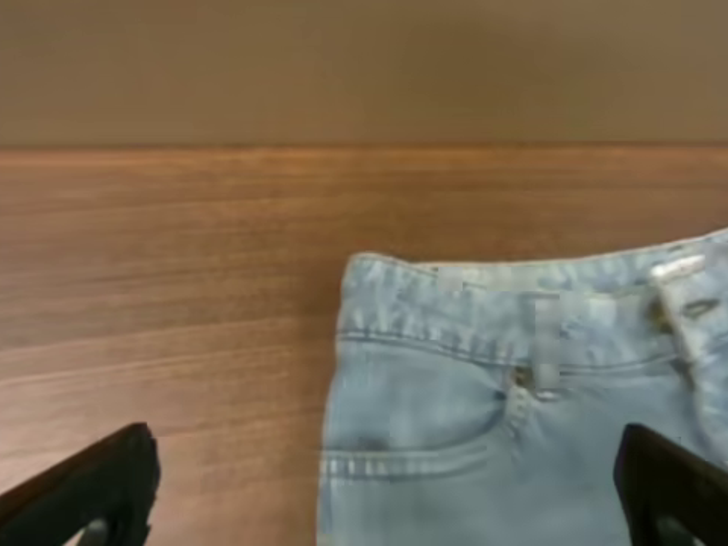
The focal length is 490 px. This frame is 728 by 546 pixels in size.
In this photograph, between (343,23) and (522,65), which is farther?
(522,65)

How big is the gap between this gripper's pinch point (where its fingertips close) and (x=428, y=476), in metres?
0.131

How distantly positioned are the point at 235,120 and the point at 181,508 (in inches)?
6.92

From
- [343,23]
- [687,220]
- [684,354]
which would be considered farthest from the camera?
[687,220]

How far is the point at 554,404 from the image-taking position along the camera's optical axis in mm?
229

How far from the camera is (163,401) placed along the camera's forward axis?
0.696ft

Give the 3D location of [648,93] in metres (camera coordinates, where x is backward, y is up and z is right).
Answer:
(-0.257, 0.097, 0.154)

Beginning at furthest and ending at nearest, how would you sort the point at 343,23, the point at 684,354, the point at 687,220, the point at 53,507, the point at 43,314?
the point at 687,220 → the point at 684,354 → the point at 43,314 → the point at 343,23 → the point at 53,507

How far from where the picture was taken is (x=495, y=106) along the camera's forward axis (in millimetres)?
256

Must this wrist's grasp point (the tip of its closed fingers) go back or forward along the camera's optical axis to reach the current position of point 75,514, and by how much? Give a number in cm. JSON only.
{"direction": "back", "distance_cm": 2.1}

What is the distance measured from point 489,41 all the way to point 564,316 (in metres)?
0.137

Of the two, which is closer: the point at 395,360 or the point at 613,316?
the point at 395,360

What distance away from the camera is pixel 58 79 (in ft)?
0.689

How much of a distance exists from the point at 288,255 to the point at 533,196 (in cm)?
13.9

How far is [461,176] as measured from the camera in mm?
271

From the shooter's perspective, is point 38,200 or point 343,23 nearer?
point 343,23

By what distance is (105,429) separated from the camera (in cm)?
20.6

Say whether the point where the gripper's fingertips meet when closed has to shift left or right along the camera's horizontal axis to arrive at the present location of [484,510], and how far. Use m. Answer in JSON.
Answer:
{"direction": "right", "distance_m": 0.048}

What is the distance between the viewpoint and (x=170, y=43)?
0.652ft

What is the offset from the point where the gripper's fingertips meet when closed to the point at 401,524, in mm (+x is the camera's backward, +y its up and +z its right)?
(-109, -71, 11)

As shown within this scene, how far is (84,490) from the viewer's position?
76mm

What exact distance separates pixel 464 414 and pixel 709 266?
0.553ft

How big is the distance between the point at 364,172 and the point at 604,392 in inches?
6.52

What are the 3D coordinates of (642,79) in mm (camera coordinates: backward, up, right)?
(-246, 100, 144)

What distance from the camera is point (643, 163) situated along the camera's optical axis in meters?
0.290

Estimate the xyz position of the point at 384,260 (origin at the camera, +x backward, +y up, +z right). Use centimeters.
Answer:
(-24.6, 0.6, 1.1)

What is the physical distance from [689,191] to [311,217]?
228mm
